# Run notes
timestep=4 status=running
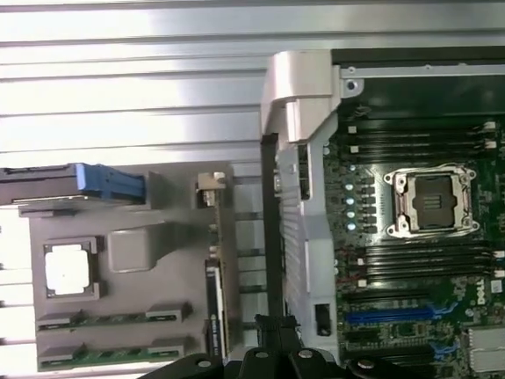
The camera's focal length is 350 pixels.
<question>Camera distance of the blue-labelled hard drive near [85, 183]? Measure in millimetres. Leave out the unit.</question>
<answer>214</answer>
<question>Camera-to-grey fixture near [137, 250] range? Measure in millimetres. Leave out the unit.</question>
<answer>232</answer>
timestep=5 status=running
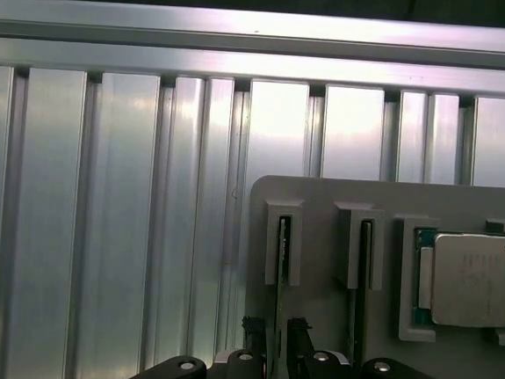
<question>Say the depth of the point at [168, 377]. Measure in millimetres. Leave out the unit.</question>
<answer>91</answer>
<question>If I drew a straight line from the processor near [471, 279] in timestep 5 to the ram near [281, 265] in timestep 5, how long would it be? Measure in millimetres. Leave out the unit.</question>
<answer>89</answer>
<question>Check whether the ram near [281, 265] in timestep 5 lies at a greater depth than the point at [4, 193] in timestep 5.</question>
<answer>No.</answer>
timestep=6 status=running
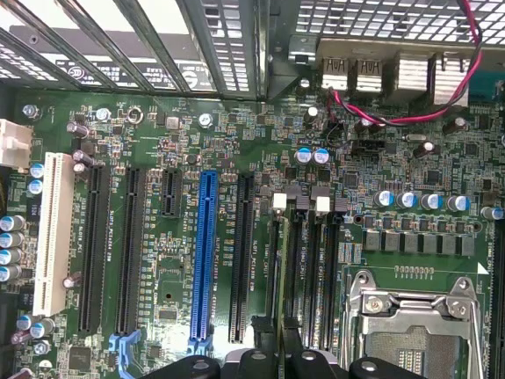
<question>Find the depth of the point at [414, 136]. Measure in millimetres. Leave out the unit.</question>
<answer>191</answer>
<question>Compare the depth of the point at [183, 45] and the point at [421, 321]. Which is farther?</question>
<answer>point at [421, 321]</answer>
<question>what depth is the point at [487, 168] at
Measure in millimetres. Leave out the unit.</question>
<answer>191</answer>
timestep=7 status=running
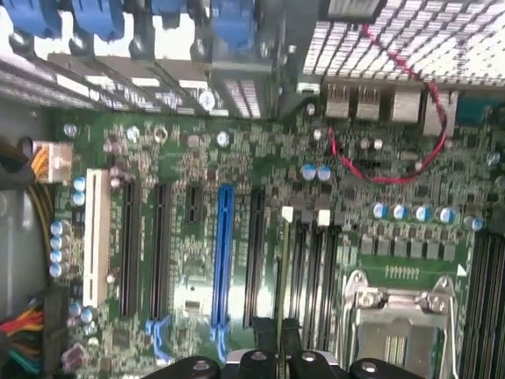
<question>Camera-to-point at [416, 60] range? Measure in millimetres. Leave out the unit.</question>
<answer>151</answer>
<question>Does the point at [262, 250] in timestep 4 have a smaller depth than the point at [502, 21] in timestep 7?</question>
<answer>No.</answer>
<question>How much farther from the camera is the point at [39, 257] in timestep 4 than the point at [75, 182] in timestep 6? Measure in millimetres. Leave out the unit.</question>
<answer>171</answer>
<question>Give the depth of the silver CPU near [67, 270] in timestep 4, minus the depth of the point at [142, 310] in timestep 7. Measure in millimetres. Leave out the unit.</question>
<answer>120</answer>
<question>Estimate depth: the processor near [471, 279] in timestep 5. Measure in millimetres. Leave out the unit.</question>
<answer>156</answer>
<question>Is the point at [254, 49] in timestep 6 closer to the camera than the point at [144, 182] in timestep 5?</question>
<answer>Yes.</answer>
